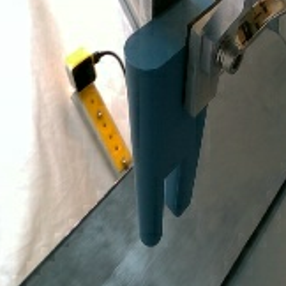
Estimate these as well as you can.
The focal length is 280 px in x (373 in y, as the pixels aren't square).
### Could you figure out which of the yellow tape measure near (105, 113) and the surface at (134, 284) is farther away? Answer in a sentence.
Between the yellow tape measure near (105, 113) and the surface at (134, 284), the greater distance from the camera belongs to the yellow tape measure near (105, 113).

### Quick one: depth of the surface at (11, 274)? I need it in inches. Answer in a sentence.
The surface at (11, 274) lies at roughly 17.7 inches from the camera.

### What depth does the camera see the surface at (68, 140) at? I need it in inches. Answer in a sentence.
Looking through the camera, the surface at (68, 140) is about 20.7 inches away.

